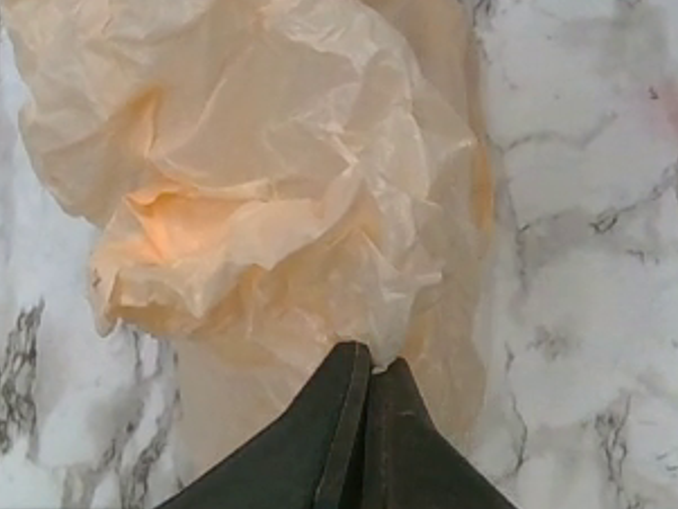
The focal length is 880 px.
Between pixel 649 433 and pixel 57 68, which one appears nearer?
pixel 57 68

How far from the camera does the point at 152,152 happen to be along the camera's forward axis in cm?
16.5

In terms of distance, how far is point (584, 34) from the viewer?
0.422 metres

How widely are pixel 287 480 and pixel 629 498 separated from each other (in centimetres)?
29.2

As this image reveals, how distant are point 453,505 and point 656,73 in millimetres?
371

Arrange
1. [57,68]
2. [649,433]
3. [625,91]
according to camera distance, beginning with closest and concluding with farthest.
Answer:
1. [57,68]
2. [649,433]
3. [625,91]

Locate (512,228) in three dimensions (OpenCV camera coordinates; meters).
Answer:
(0.078, -0.012, 0.394)

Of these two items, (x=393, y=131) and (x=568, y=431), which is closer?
(x=393, y=131)

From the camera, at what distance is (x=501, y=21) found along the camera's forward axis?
0.433 metres

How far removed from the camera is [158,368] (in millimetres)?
400

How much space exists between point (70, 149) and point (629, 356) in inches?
10.48

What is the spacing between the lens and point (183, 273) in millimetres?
155

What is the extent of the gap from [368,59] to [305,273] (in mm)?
39

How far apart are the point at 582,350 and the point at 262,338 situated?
24.4 centimetres

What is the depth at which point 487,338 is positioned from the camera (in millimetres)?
377

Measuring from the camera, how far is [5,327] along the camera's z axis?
0.421 m

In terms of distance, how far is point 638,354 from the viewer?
363 millimetres

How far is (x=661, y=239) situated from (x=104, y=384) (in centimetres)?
25.6

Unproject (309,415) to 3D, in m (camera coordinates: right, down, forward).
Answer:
(-0.004, 0.020, 0.111)

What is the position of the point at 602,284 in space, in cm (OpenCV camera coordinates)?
(11.5, 1.3, 37.7)

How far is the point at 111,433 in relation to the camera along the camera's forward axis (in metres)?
0.393

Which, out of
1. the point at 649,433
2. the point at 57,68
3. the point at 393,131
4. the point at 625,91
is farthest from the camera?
the point at 625,91
